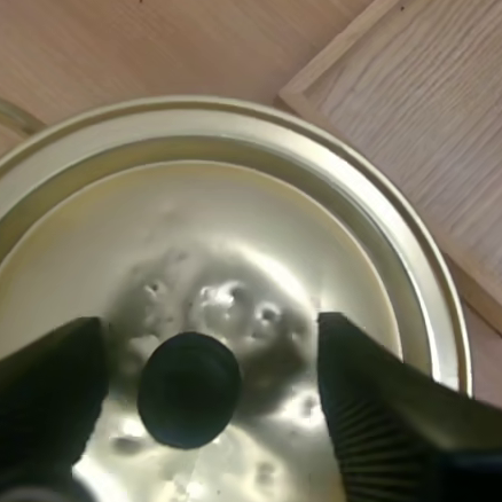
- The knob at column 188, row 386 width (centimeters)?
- 2.5 centimeters
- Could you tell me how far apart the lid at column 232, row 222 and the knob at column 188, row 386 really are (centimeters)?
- 5.2 centimeters
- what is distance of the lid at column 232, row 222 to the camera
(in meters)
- 0.140 meters
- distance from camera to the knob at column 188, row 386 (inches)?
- 4.3 inches
